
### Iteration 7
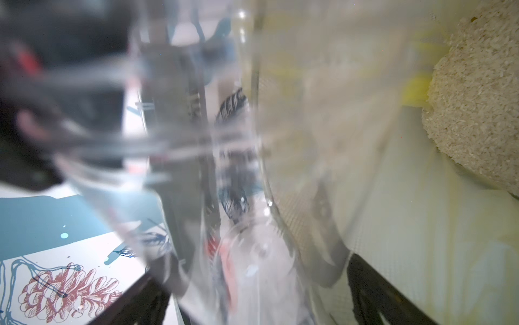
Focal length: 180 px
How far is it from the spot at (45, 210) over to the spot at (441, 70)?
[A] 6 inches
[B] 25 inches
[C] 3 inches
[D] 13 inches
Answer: B
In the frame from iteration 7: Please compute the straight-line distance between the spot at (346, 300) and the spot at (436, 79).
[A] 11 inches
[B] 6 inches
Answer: A

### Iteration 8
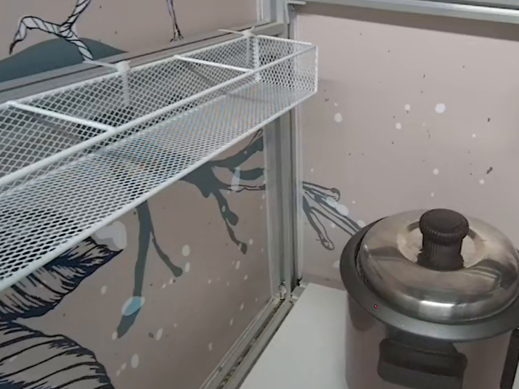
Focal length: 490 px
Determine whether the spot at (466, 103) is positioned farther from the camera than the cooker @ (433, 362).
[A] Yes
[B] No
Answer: A
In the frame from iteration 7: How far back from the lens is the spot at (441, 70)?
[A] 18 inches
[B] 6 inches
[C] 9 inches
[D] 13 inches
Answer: C
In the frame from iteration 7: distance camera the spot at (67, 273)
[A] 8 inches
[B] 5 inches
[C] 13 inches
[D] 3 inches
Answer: C
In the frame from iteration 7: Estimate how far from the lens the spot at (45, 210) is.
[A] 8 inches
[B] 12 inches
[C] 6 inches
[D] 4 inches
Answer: B
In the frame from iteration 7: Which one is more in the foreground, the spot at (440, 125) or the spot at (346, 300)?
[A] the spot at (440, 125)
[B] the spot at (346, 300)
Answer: B
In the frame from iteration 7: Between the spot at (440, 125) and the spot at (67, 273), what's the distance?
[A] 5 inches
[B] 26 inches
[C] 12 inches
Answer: B
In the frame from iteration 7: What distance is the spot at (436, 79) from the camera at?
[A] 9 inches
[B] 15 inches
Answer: A
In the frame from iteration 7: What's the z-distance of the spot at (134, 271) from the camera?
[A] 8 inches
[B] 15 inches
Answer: B
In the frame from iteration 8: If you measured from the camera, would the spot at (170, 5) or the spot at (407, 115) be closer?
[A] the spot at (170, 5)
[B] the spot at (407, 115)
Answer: A
